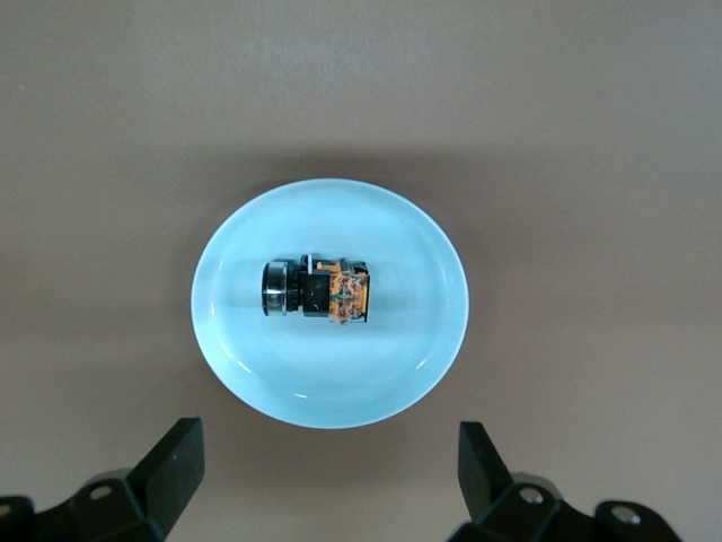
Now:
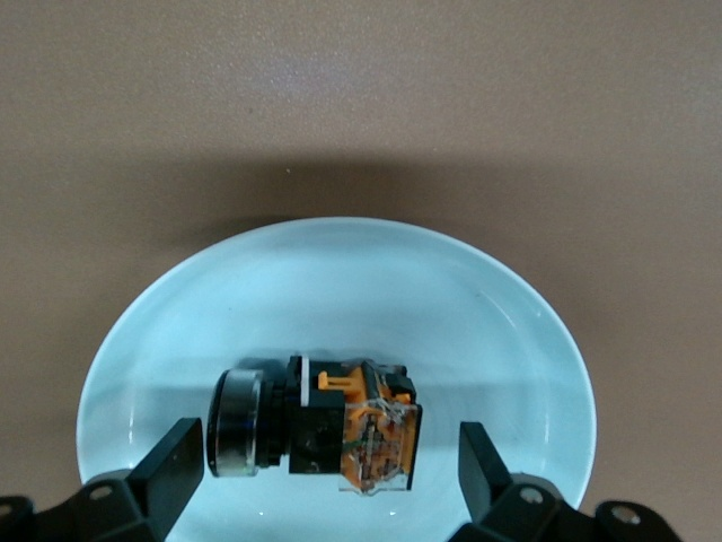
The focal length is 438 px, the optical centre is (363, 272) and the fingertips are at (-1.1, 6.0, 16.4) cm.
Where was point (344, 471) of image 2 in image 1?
[331, 310]
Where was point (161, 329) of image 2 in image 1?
[233, 242]
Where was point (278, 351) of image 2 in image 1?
[295, 254]
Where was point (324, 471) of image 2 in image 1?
[321, 309]
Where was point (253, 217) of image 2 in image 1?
[280, 180]
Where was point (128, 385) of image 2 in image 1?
[215, 275]
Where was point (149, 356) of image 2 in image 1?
[226, 258]
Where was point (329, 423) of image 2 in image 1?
[322, 283]
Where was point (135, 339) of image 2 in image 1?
[219, 249]
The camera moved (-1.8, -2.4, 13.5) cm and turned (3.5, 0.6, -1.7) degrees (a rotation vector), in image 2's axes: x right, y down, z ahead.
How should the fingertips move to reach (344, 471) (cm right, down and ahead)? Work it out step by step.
Match in image 1: (331, 310)
Lens distortion: small
Corrected for the turn = (331, 310) rotated by (-3.5, -0.6, 1.7) degrees = (325, 336)
Disparity in y = 336 - 471 = -135 px
Pixels from centre = 336 - 272 = 64 px
Depth = (focal length * move down - pixels from centre * move ahead) / disparity = (438 * (-2.4) - 64 * 13.5) / (-135) = (-1051.2 - 864) / (-135) = -1915.2 / (-135) = 14.2 cm
Right of the camera = (x - centre x) * depth / focal length = (344 - 363) * 14.2 / 438 = -0.6 cm
Down from the camera = (y - centre y) * depth / focal length = (471 - 272) * 14.2 / 438 = 6.5 cm
Offset = (right, down, depth) - fingertips = (-0.6, 6.5, 14.2) - (-1.1, 6.0, 16.4) = (0.5, 0.5, -2.2) cm
Is that point where the fingertips would close? yes
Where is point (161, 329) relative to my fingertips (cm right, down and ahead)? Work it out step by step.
Match in image 1: (233, 242)
Lens distortion: small
Corrected for the turn = (233, 242) rotated by (-3.5, -0.6, 1.7) degrees = (229, 265)
Disparity in x = 229 - 161 = 68 px
Pixels from centre = 229 - 363 = -134 px
Depth = (focal length * move right - pixels from centre * move ahead) / disparity = (438 * (-1.8) - (-134) * 13.5) / 68 = (-788.4 - (-1809)) / 68 = 1020.6 / 68 = 15.0 cm
Right of the camera = (x - centre x) * depth / focal length = (161 - 363) * 15.0 / 438 = -6.9 cm
Down from the camera = (y - centre y) * depth / focal length = (329 - 272) * 15.0 / 438 = 2.0 cm
Offset = (right, down, depth) - fingertips = (-6.9, 2.0, 15.0) - (-1.1, 6.0, 16.4) = (-5.8, -4.0, -1.4) cm
Is that point where the fingertips would close? no
